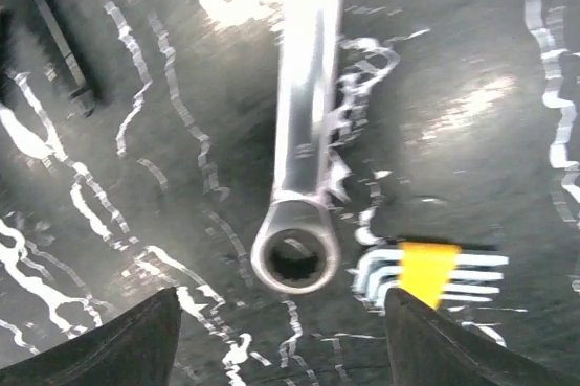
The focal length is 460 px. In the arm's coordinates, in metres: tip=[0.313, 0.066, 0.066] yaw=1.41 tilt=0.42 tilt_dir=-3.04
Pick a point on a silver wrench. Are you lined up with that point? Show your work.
Silver wrench: at (296, 250)
Where the gripper would land: (294, 230)
Offset right in the image ≈ 0.001 m
Offset up in the image ≈ -0.010 m
Image right, in the arm's axes = (cos(yaw), sin(yaw)) = (cos(1.41), sin(1.41)) = (0.160, 0.987)
Image up, in the arm's axes = (-sin(yaw), cos(yaw)) = (-0.987, 0.160)
Move = offset right · image right + offset up · image up = 0.001 · (0.160, 0.987) + (-0.010) · (-0.987, 0.160) = (0.010, -0.001) m
Goal = tip + move = (0.313, 0.066) + (0.010, -0.001) = (0.323, 0.065) m
Length of the move = √(0.010² + (-0.001)²) = 0.010 m
Lined up (within 0.02 m)? 0.010 < 0.02, so yes
